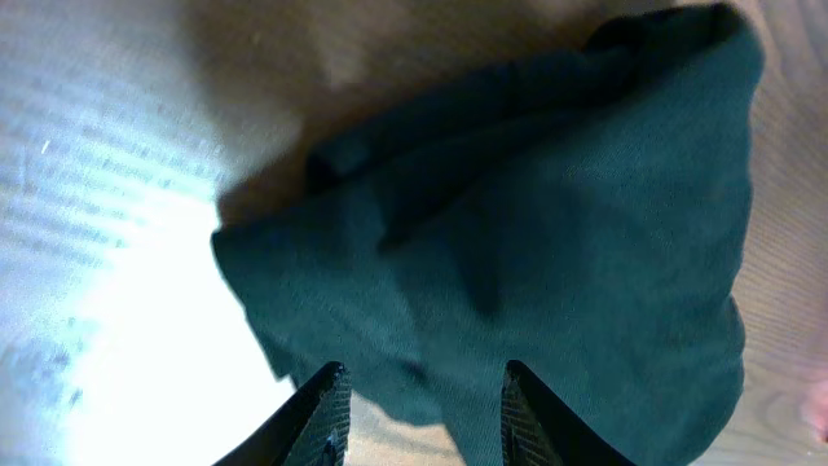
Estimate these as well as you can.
Operator: How far left or right of the fingertips is the black fabric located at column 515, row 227? Measure in inches. Digits only. Count right as positive.
Robot: 1.2
Operator: Along the approach axis only, how far from the fingertips to the black fabric? Measure in inches. Digits only.
Robot: 1.9
